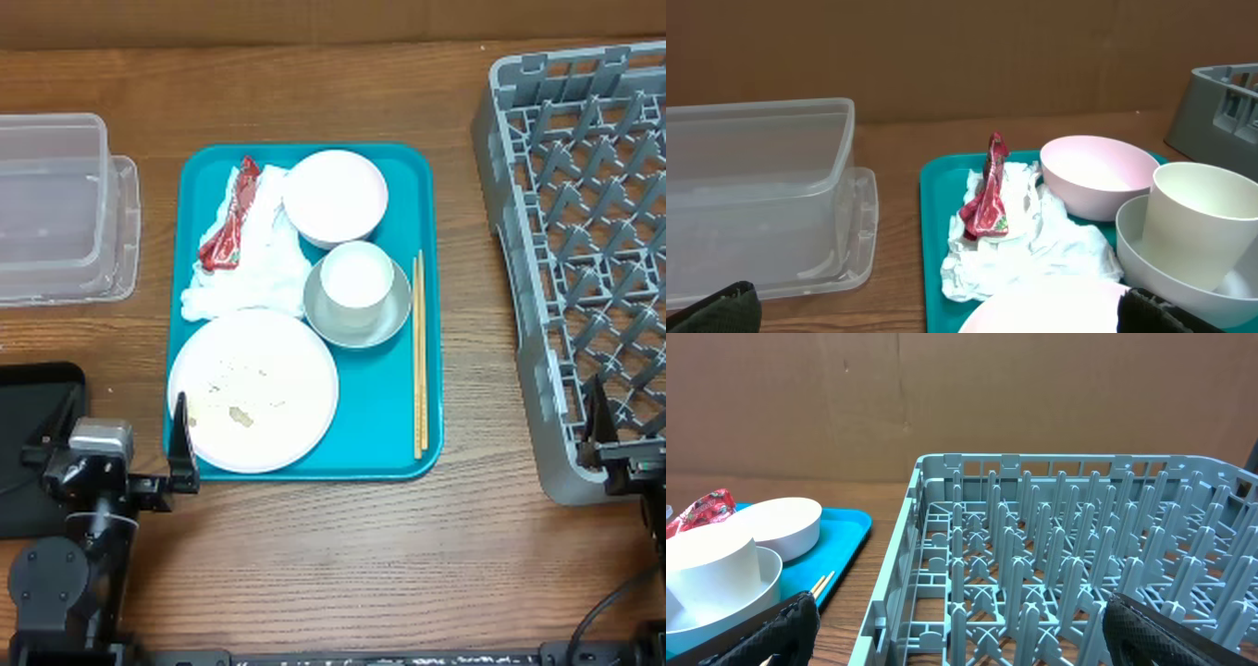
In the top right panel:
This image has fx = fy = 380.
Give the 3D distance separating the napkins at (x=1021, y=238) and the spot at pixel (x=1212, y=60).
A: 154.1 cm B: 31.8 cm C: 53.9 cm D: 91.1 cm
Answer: C
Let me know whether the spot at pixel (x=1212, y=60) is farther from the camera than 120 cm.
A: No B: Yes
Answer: A
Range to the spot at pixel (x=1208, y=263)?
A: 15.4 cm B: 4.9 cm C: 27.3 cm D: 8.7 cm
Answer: C
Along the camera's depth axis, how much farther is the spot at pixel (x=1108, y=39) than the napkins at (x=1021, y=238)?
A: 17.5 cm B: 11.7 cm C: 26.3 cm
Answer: C
